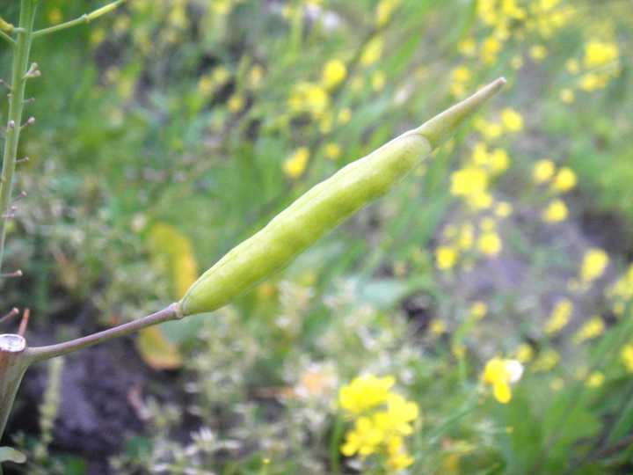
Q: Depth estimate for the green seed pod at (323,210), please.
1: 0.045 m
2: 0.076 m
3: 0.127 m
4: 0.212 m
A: 3
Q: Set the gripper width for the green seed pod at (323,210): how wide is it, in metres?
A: 0.006 m
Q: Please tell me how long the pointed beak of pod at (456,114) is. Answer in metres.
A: 0.013 m
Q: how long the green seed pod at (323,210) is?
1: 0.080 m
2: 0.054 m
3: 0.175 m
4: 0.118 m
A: 2
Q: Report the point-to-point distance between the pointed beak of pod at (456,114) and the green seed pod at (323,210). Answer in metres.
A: 0.022 m
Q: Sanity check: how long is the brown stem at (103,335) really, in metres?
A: 0.021 m
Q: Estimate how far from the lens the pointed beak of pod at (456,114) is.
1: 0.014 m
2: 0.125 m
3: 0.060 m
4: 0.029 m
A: 2
